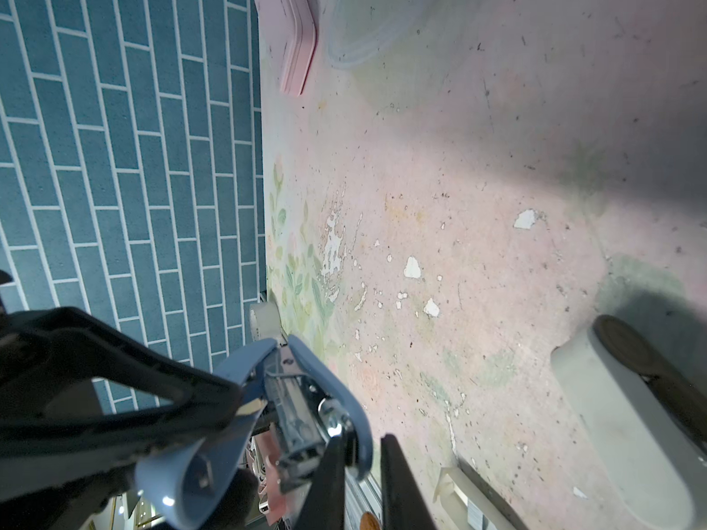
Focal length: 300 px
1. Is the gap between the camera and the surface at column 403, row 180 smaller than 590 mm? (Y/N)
Y
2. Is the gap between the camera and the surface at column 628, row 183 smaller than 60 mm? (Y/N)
N
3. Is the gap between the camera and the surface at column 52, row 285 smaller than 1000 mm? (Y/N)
Y
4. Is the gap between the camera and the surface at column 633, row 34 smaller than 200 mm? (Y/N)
Y
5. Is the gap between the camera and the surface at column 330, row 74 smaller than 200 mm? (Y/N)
N
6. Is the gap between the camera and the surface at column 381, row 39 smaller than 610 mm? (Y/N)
Y
